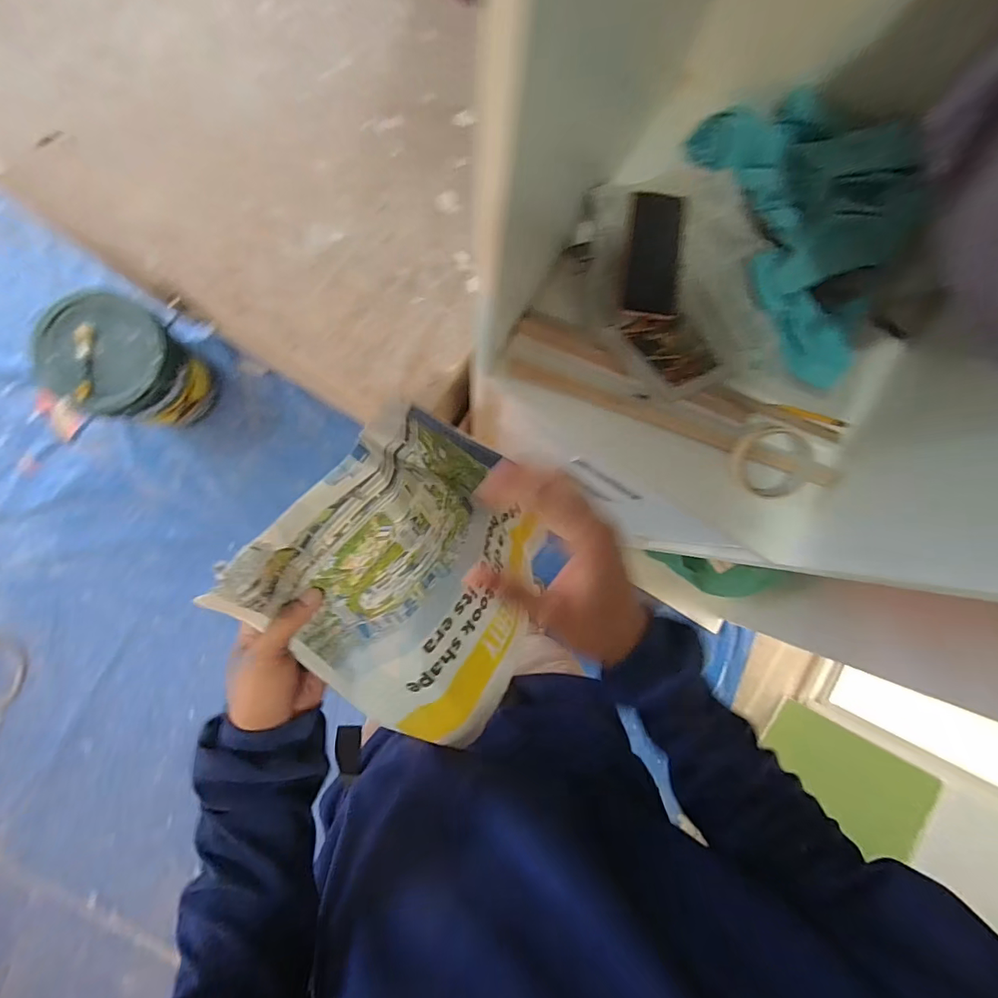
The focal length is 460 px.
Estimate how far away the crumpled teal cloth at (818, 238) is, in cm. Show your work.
Opposite edges: (717, 113), (842, 380)
Actual size ≈ 35.0 cm
Size in the image = √((842 − 717)² + (380 − 113)²) = 295 px
Distance from the camera = focal length × actual size / size in the image = 460 × 35.0 / 295 = 54.6 cm
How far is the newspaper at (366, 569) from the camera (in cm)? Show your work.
Opposite edges: (218, 566), (477, 737)
Actual size ≈ 27.0 cm
Size in the image = √((477 − 218)² + (737 − 566)²) = 310 px
Distance from the camera = focal length × actual size / size in the image = 460 × 27.0 / 310 = 40.1 cm
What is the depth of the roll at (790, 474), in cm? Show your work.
Opposite edges: (731, 461), (815, 461)
Actual size ≈ 10.6 cm
Size in the image = 815 − 731 = 84 px
Distance from the camera = focal length × actual size / size in the image = 460 × 10.6 / 84 = 58.0 cm
